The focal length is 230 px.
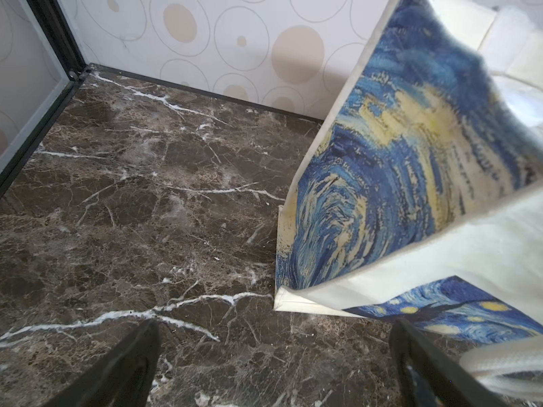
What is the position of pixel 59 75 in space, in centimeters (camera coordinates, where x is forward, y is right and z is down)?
(45.4, -41.9, -23.8)

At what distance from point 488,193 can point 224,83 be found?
0.509m

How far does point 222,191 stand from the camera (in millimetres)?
384

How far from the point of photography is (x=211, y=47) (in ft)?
1.459

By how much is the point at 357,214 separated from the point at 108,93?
48.6 cm

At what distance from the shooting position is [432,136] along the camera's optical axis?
0.127 m

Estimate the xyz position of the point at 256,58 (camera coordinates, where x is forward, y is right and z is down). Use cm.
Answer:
(45.8, -2.9, -27.3)

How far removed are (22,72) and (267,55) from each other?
42.0 centimetres

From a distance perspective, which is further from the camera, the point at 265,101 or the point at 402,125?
the point at 265,101

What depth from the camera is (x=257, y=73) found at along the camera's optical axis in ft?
1.583

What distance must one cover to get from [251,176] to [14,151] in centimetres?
39.0

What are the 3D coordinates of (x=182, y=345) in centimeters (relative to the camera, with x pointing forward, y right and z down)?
(27.6, -10.7, 15.9)

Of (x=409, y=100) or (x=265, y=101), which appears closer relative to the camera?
(x=409, y=100)

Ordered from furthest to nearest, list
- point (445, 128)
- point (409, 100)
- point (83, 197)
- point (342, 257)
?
point (83, 197)
point (342, 257)
point (409, 100)
point (445, 128)

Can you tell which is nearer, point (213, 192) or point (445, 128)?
point (445, 128)

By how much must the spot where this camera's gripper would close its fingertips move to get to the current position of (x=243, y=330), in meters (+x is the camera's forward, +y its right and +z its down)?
(0.202, -0.037, 0.105)

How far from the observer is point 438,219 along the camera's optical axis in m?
0.121

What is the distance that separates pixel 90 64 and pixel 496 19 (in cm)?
63.2

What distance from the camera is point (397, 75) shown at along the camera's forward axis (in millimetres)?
145

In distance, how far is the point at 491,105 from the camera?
0.320 feet

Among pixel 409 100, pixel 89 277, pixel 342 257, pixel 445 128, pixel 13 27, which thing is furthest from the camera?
pixel 13 27

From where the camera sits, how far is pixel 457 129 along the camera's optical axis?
113 mm

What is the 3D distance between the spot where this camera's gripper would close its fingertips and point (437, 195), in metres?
0.108

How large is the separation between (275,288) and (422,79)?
28.1 cm

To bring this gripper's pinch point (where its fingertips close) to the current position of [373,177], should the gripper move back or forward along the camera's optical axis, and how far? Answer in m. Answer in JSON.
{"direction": "forward", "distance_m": 0.075}

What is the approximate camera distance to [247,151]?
43.7cm

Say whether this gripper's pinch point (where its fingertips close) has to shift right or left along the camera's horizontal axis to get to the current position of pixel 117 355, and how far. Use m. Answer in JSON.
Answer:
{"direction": "left", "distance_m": 0.051}
